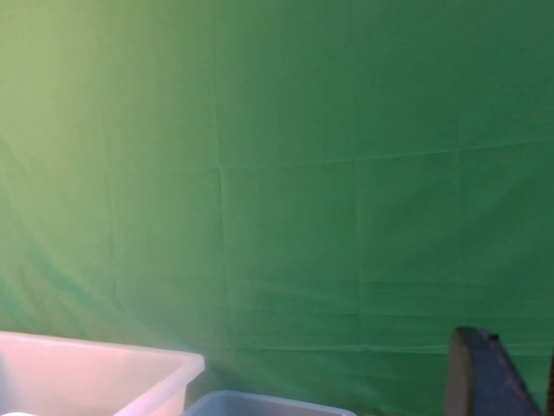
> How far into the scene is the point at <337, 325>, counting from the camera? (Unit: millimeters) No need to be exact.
758
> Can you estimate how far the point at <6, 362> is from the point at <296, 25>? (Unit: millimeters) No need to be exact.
674
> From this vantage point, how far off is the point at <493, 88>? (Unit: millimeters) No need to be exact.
672
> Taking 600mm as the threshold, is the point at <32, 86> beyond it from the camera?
yes
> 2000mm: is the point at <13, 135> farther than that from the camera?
no
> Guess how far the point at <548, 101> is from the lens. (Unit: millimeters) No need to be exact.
652
